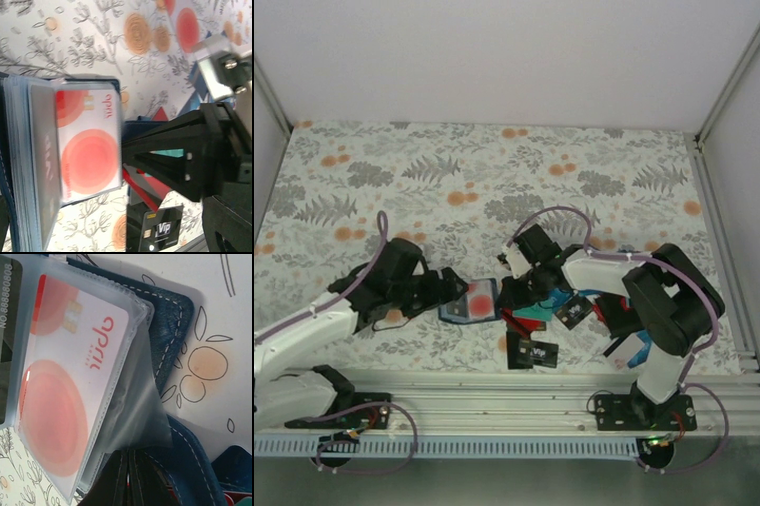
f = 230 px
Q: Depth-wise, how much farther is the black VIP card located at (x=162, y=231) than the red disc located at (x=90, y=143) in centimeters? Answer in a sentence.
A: My estimate is 10.8 centimetres.
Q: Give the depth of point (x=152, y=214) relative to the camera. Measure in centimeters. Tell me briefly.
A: Maybe 27.1 centimetres.
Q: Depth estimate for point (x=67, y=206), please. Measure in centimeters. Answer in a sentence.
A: It's 18.6 centimetres away.
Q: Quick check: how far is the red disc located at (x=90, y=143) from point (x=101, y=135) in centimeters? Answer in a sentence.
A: The distance is about 1.2 centimetres.
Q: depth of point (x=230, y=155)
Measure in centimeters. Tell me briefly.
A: Maybe 16.7 centimetres.
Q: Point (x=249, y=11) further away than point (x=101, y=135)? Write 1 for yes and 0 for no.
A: 1
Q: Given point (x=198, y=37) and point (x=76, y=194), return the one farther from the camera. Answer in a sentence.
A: That would be point (x=198, y=37).
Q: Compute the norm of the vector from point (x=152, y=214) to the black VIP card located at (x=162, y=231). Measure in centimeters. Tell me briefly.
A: Best guess: 3.5 centimetres.
